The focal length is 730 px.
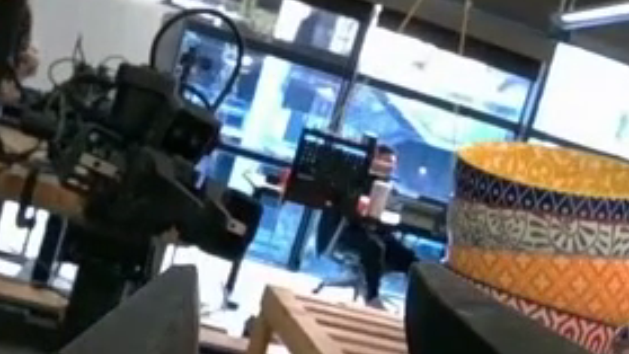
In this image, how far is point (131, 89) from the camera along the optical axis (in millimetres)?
623

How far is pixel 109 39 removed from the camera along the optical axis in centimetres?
373.9

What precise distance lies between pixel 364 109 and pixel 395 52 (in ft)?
1.171

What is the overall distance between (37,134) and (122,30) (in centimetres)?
247.3

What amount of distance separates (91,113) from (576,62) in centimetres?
410.4

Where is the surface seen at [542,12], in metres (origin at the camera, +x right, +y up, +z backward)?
(1.272, 0.930, -4.272)

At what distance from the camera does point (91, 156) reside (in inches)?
22.68

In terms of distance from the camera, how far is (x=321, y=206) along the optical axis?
3.336m

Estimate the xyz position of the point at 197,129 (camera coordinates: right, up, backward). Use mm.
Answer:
(-106, 42, -650)

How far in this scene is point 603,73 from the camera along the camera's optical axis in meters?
4.318

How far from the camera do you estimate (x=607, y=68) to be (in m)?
4.319

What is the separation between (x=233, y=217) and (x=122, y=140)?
11.6 centimetres

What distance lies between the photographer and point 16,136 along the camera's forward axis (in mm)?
1442

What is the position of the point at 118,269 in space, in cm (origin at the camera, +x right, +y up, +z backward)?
(-20.0, -9.3, -73.1)

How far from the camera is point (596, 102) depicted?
4.321m

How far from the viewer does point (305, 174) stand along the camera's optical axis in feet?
10.986

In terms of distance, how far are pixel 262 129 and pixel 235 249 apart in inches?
133.99
